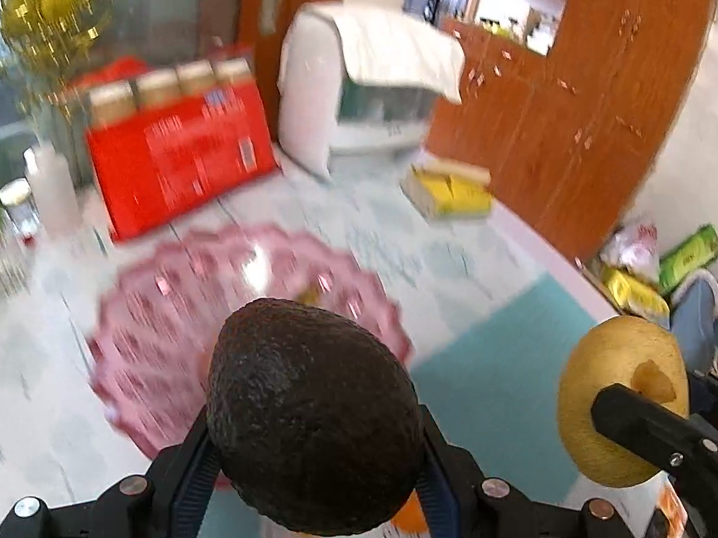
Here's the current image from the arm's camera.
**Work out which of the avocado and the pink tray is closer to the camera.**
the avocado

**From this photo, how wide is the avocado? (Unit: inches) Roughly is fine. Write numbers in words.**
two inches

